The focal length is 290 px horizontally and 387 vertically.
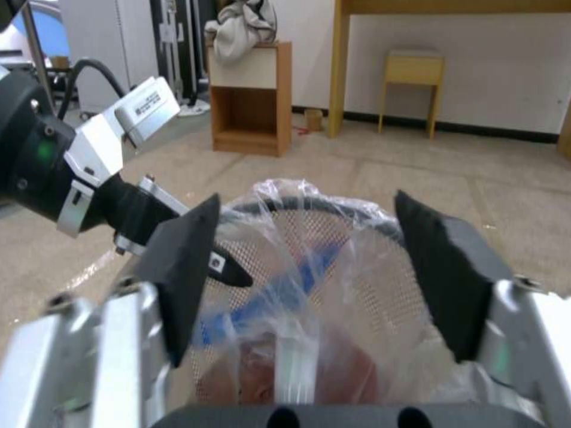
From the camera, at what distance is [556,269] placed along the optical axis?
87.4cm

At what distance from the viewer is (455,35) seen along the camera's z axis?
188.0 cm

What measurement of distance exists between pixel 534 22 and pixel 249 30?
1700 mm

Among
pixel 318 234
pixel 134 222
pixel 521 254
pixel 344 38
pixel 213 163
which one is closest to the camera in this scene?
pixel 134 222

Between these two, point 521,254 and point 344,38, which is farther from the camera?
point 344,38

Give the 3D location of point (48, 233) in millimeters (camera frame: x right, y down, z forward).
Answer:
(-851, 52, 1042)

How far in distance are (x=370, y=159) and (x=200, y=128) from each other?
1.22 meters

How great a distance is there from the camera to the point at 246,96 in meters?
1.75

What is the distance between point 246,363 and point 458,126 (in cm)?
219.5

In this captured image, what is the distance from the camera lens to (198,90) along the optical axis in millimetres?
2863

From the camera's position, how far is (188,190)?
129.2 cm

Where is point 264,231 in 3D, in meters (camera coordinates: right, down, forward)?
(-0.019, 0.011, 0.261)

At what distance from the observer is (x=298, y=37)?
2243 millimetres

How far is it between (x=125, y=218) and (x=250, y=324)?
0.13 m

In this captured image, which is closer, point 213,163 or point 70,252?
point 70,252

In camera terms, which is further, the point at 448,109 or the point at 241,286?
the point at 448,109

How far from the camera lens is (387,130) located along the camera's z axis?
203.5 cm

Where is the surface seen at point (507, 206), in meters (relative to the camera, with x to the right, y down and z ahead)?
(0.917, -0.022, 1.188)

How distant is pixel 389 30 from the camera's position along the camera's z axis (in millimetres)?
1999

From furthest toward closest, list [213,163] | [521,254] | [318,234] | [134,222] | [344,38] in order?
[344,38] → [213,163] → [521,254] → [318,234] → [134,222]

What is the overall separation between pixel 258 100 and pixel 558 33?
1.78m

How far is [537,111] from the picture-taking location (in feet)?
5.97

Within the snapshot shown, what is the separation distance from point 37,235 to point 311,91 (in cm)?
185.7
